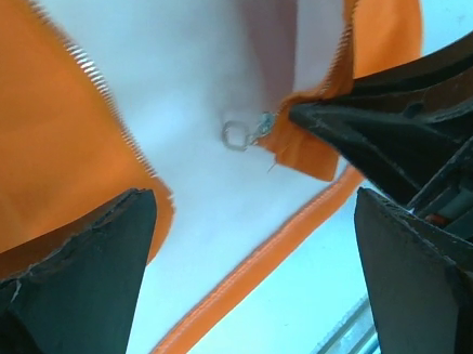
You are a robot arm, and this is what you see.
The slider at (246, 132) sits 12 cm from the gripper's fingertips.
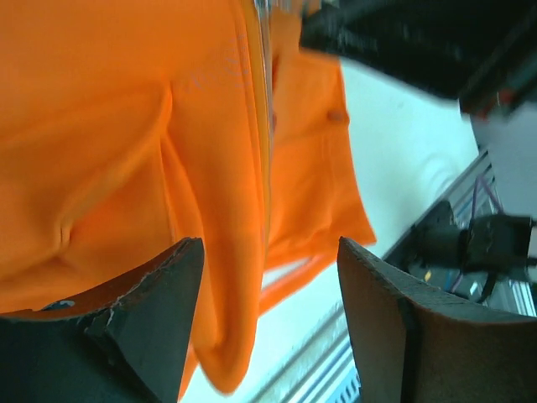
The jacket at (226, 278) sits 6 cm from the gripper's fingertips.
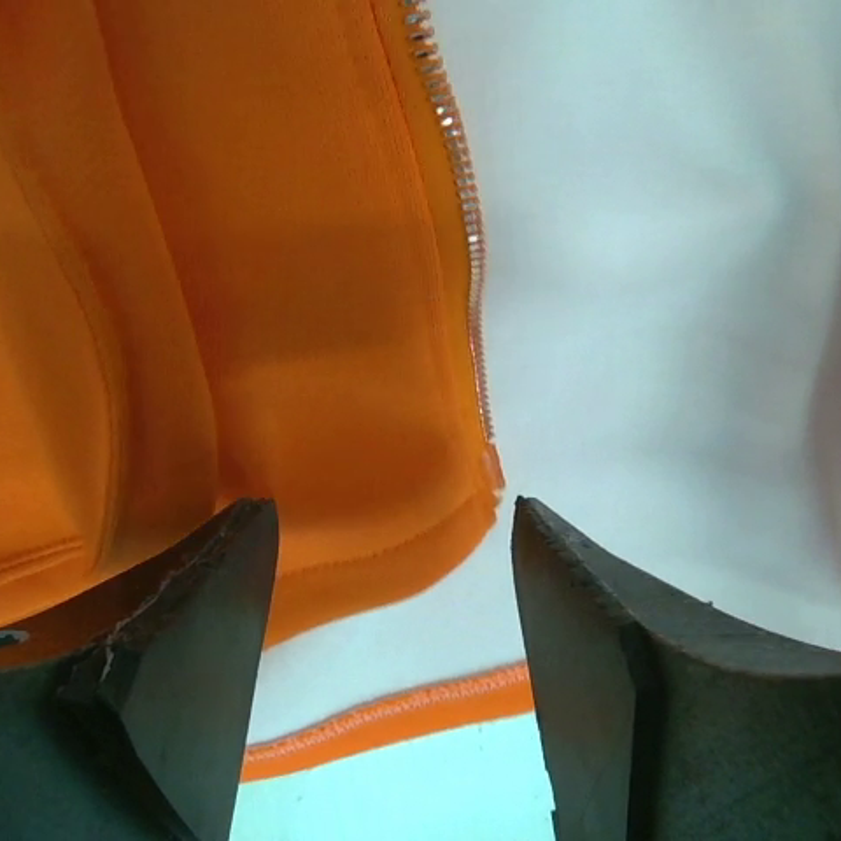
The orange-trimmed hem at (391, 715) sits 11 cm from the gripper's fingertips.
